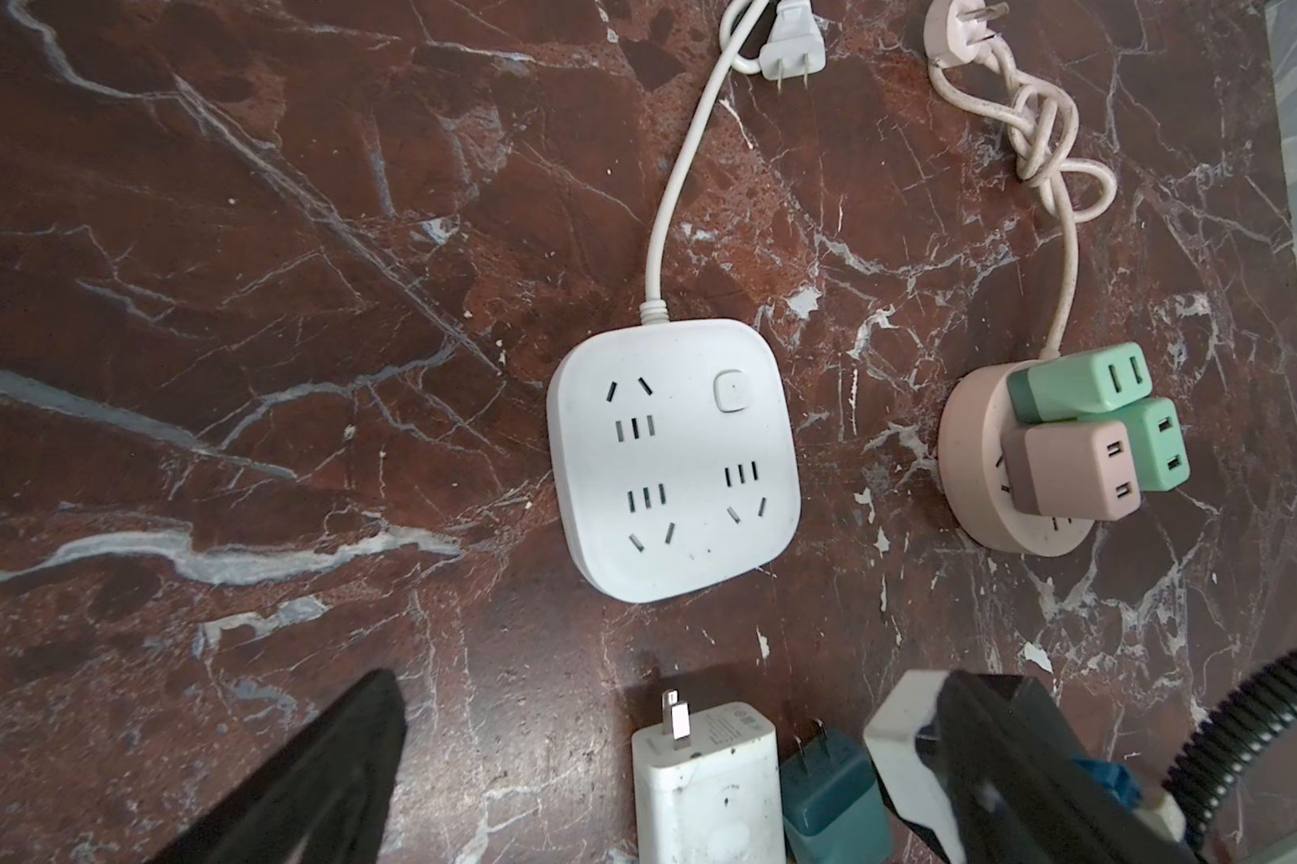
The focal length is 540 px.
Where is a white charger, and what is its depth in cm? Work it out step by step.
Pixel: (704, 762)
Opposite edges: (635, 790), (778, 782)
Size in the image = √((778 - 635)² + (790 - 782)²) = 143 px
Actual size ≈ 5.6 cm
Distance = focal length × actual size / size in the image = 540 × 5.6 / 143 = 21.1 cm
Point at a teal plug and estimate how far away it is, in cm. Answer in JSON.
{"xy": [1088, 382], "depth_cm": 25.1}
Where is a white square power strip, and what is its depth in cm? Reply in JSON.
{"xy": [667, 402], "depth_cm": 21.0}
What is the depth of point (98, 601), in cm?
16.4
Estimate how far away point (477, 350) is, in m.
0.214
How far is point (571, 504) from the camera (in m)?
0.194
